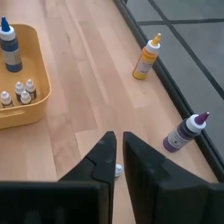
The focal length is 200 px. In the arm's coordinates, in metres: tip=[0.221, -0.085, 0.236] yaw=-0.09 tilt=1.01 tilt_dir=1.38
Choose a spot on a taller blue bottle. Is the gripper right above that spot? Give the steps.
Taller blue bottle: at (8, 46)
Going straight down, the gripper lands at: (76, 220)
Gap right in the picture ≈ -0.153 m
Gap up in the picture ≈ 0.275 m
Picture right, in the arm's axes = (cos(yaw), sin(yaw)) = (cos(-0.09), sin(-0.09)) = (0.996, -0.090)
Picture up, in the arm's axes = (-sin(yaw), cos(yaw)) = (0.090, 0.996)
Move = gap right × picture right + gap up × picture up = -0.153 × (0.996, -0.090) + 0.275 × (0.090, 0.996) = (-0.128, 0.288) m
Target = tip + move = (0.221, -0.085) + (-0.128, 0.288) = (0.093, 0.203) m
Length of the move = √((-0.128)² + 0.288²) = 0.315 m
Lined up (within 0.02 m)? 0.315 ≥ 0.02, so no
